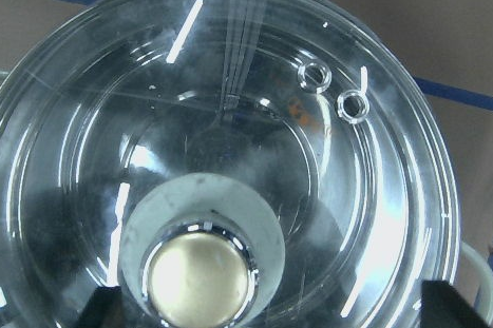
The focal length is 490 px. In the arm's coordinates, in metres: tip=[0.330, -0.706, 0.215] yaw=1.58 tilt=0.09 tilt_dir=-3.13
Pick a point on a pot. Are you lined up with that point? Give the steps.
Pot: pixel (238, 227)
Where the gripper would land: (263, 265)
Gap right in the picture: about -0.010 m
Gap up in the picture: about 0.016 m
Picture right, in the arm's axes = (cos(yaw), sin(yaw)) = (cos(1.58), sin(1.58)) = (-0.009, 1.000)
Picture up, in the arm's axes = (-sin(yaw), cos(yaw)) = (-1.000, -0.009)
Move = gap right * picture right + gap up * picture up = -0.010 * (-0.009, 1.000) + 0.016 * (-1.000, -0.009) = (-0.016, -0.010) m
Goal = tip + move = (0.330, -0.706) + (-0.016, -0.010) = (0.314, -0.716) m
Length of the move = sqrt((-0.016)^2 + (-0.010)^2) = 0.019 m
Lined up (within 0.02 m)? 0.019 < 0.02, so yes
